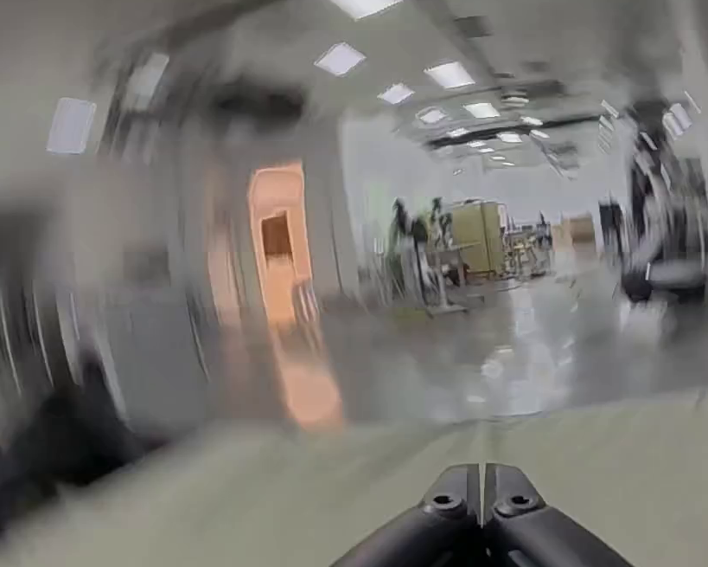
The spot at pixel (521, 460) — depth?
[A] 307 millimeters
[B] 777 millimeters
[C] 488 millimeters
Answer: [B]
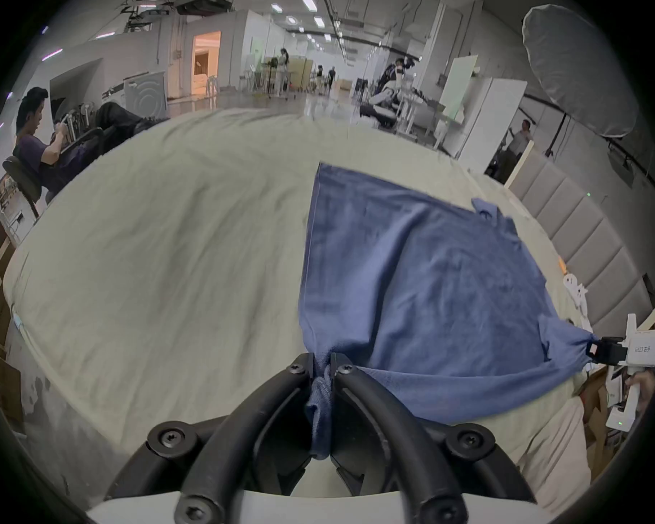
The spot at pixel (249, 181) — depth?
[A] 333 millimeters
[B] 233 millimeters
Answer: [A]
